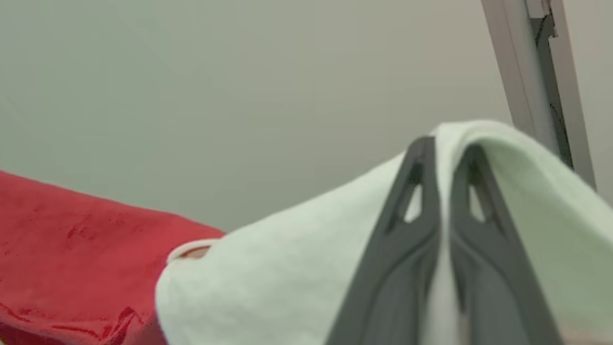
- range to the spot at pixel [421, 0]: 47.1 centimetres
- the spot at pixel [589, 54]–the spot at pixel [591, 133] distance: 8.1 centimetres
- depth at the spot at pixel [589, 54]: 41.8 centimetres
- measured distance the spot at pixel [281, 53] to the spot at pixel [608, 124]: 34.4 centimetres
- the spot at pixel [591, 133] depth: 45.7 centimetres
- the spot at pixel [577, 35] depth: 41.6 centimetres
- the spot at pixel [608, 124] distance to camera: 44.4 centimetres
